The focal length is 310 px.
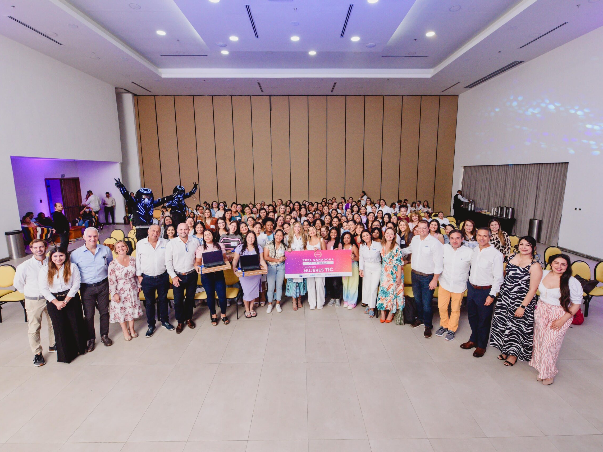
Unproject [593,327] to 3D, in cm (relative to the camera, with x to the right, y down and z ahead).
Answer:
(434, 151, 459)

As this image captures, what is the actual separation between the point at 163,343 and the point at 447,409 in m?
3.60

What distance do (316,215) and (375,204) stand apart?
6.47m

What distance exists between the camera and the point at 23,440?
9.11 feet

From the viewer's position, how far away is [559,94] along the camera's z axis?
8857 millimetres

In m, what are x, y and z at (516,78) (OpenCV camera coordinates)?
(7.35, -5.04, 10.57)

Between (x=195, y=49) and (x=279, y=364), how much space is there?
9.77 m

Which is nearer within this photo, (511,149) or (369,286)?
(369,286)

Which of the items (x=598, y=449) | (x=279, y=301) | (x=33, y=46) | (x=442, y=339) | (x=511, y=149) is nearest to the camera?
(x=598, y=449)

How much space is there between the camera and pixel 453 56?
10.1 meters

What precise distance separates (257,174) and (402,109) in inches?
302

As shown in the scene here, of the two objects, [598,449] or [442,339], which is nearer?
[598,449]

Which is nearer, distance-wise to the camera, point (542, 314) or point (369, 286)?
point (542, 314)

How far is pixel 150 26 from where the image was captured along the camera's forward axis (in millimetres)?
7949

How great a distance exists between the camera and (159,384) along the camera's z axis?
3.48m

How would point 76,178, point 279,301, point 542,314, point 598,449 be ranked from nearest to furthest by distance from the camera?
point 598,449 < point 542,314 < point 279,301 < point 76,178

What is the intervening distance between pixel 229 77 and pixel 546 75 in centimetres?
1043

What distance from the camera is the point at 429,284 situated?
4.31m

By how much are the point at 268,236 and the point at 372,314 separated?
2176mm

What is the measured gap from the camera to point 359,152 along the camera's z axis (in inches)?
601

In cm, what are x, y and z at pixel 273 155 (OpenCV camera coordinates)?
(-138, -347, 1524)

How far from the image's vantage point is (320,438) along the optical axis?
275 centimetres

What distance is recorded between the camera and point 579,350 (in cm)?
402
